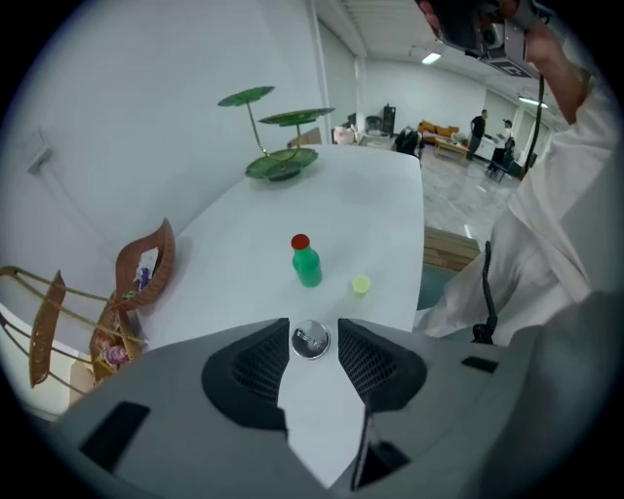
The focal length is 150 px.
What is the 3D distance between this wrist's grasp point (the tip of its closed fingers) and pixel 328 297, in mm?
100

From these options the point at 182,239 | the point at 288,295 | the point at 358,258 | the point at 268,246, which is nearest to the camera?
the point at 288,295

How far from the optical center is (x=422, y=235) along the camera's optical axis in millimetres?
251

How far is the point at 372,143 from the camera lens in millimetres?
3032

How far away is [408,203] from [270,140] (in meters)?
0.859

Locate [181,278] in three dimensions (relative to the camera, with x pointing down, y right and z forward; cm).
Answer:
(7.1, -29.9, 26.1)

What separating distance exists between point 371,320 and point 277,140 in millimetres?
1058

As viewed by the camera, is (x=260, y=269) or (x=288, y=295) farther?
(x=260, y=269)

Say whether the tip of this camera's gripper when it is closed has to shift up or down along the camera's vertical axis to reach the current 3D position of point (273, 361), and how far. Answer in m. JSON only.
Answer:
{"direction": "down", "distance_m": 0.026}

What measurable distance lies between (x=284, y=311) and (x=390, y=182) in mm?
415

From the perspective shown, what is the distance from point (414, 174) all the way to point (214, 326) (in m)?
0.636

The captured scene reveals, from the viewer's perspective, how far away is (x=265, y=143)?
0.734 meters

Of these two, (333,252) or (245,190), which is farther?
(245,190)

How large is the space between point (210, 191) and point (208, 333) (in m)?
0.565

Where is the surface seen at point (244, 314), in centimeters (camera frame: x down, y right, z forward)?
(10.5, -11.0, 20.5)

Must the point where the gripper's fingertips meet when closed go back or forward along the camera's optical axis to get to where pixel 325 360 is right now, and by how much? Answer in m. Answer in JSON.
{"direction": "forward", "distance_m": 0.047}

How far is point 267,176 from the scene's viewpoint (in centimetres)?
41.2

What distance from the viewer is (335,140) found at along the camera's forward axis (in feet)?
8.262

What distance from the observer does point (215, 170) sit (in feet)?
1.688

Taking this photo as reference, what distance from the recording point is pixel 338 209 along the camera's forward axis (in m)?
0.324

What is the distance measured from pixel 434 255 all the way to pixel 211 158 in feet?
6.051

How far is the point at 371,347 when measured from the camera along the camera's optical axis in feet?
0.224

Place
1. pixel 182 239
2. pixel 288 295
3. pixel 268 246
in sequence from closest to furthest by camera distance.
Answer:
pixel 288 295, pixel 268 246, pixel 182 239

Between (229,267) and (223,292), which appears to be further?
(229,267)

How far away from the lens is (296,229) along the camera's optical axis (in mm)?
302

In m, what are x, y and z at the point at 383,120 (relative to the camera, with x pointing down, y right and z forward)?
(-4.412, 2.393, 3.894)

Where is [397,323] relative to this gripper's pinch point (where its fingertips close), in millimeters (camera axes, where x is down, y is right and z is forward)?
(50, 103, 61)
